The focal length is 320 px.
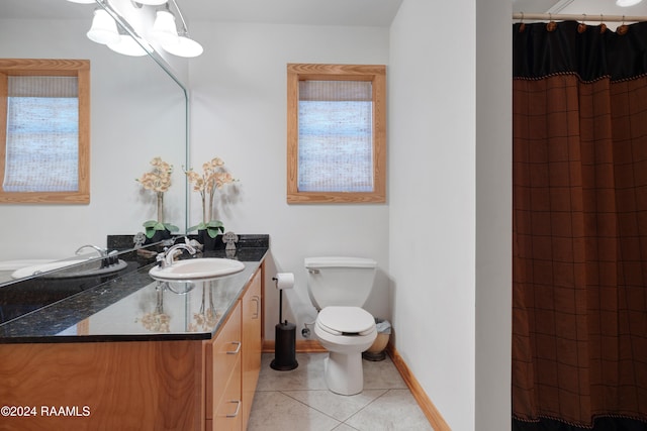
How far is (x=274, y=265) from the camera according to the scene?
2598 millimetres

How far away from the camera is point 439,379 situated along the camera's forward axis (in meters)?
1.64

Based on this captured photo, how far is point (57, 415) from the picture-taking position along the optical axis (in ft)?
2.62

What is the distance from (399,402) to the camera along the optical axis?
1.91 meters

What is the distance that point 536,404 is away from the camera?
1.50 meters

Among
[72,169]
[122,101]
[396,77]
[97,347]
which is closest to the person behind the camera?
[97,347]

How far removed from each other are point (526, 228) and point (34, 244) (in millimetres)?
1975

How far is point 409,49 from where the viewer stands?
2.14 metres

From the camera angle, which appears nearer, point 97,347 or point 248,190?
point 97,347

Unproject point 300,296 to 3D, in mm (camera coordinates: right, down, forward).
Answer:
(-185, 656, 2609)

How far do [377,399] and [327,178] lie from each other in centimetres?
163

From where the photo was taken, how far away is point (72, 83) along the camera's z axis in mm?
1218

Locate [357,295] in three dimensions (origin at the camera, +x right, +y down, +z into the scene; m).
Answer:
(0.25, 0.59, 2.36)

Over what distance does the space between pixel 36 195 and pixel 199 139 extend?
1609 millimetres

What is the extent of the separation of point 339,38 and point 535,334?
2447mm

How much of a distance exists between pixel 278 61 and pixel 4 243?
2.19 meters

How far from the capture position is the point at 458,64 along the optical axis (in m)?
1.44

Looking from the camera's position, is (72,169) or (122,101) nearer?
(72,169)

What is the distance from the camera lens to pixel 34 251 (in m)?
1.07

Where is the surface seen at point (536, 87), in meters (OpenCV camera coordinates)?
(1.02, -0.61, 1.54)

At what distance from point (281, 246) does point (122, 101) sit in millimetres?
1455

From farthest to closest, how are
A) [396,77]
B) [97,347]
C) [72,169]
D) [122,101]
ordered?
1. [396,77]
2. [122,101]
3. [72,169]
4. [97,347]

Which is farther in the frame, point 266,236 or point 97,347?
point 266,236
